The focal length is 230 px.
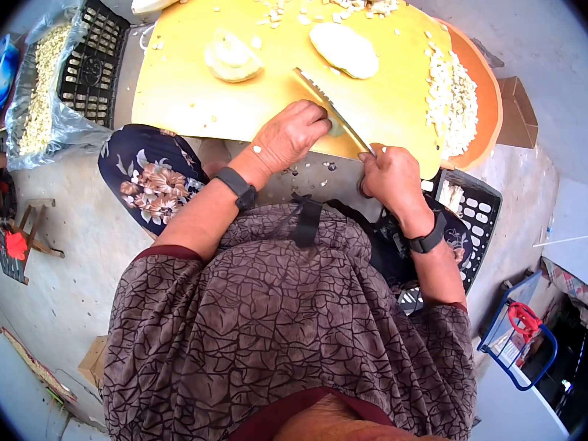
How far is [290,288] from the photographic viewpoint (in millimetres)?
228

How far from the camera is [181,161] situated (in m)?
0.31

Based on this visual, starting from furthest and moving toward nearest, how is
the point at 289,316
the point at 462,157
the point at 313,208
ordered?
the point at 462,157 > the point at 313,208 > the point at 289,316

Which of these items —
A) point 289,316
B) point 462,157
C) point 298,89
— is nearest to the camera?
point 289,316

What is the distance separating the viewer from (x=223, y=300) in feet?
0.64

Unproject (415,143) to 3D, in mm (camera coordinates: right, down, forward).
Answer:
(238, -154, 380)

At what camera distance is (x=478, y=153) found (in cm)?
59.6

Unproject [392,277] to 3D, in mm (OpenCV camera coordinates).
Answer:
(183, 105, 381)

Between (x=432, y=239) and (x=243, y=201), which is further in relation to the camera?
(x=243, y=201)

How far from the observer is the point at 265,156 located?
310 millimetres

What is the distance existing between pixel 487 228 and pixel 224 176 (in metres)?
0.85

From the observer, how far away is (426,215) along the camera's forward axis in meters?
0.26

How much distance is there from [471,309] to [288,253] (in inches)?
64.23

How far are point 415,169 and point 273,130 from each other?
201 millimetres

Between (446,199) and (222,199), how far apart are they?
81.7 cm

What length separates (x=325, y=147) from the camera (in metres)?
0.36

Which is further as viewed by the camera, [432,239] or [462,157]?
[462,157]

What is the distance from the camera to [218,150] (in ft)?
1.92

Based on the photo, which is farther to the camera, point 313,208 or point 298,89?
point 313,208

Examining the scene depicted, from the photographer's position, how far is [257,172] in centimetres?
30.9

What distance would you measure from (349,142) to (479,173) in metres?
0.90

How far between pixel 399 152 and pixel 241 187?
210mm

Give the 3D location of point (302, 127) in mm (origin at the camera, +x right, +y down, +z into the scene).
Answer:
(11, -124, 283)
